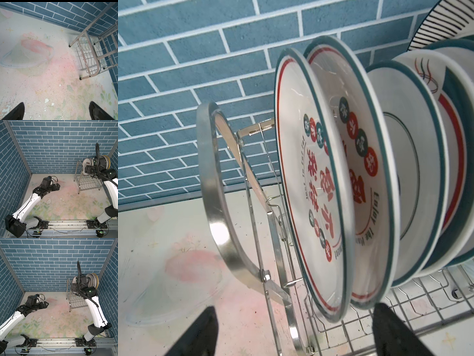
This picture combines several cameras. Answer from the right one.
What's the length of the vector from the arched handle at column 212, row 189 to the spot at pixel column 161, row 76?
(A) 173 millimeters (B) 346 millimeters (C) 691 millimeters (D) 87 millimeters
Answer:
(B)
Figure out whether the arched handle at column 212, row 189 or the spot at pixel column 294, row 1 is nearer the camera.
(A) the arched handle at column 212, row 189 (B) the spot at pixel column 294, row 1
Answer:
(A)
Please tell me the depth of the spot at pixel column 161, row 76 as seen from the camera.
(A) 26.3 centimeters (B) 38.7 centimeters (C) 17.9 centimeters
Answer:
(B)
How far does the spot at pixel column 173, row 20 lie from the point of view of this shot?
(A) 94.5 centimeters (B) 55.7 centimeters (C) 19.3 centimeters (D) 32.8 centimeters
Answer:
(D)
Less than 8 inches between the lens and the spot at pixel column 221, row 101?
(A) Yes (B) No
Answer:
(B)
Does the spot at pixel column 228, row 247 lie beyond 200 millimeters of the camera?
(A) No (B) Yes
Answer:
(A)
